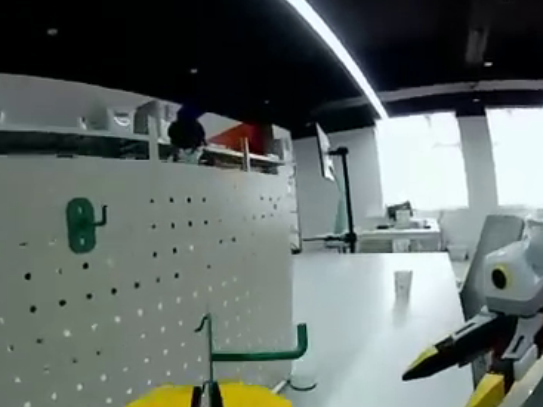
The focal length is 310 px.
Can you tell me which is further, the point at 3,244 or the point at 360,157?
the point at 360,157

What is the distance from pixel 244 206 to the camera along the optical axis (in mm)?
424

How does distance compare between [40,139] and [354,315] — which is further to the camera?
[40,139]

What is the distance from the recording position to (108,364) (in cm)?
22.0

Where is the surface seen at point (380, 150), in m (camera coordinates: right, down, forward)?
(2.000, -0.972, 5.370)

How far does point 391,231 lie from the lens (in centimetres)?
345.5

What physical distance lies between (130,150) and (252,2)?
1877mm

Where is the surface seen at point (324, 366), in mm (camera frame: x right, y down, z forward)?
(122, 320, 568)

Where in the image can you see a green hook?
(249,355)

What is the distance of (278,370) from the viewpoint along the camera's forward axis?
491mm

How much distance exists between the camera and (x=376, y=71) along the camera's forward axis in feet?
13.533

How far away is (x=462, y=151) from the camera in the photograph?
482.7 centimetres

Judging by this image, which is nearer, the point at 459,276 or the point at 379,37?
the point at 379,37

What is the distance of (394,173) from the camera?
524.9cm

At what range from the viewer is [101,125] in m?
2.747

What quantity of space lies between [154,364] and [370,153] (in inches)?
220.55

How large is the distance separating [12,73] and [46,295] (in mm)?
3040

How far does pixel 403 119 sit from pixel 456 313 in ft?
17.099
